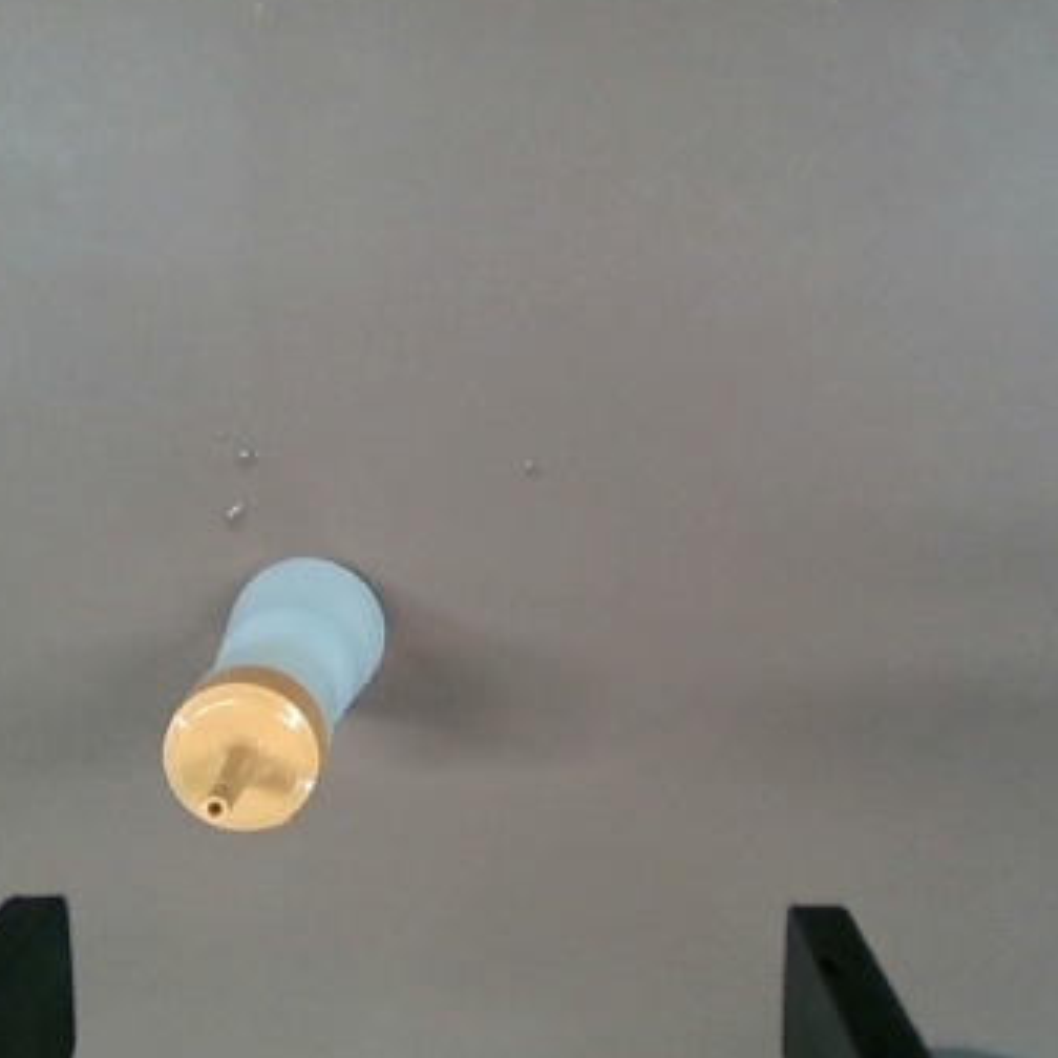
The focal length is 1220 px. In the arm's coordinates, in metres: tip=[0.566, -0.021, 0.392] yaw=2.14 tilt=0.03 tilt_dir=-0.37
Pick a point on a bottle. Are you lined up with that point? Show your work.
Bottle: pixel (272, 700)
Going straight down, the gripper lands at: (507, 502)
Gap right in the picture ≈ -0.075 m
Gap up in the picture ≈ -0.042 m
Picture right, in the arm's axes = (cos(yaw), sin(yaw)) = (cos(2.14), sin(2.14)) = (-0.539, 0.842)
Picture up, in the arm's axes = (-sin(yaw), cos(yaw)) = (-0.842, -0.539)
Move = gap right × picture right + gap up × picture up = -0.075 × (-0.539, 0.842) + (-0.042) × (-0.842, -0.539) = (0.076, -0.041) m
New position = tip + move = (0.566, -0.021) + (0.076, -0.041) = (0.642, -0.062) m
Distance to move = √(0.076² + (-0.041)²) = 0.086 m
Lined up (within 0.02 m)? 0.086 ≥ 0.02, so no
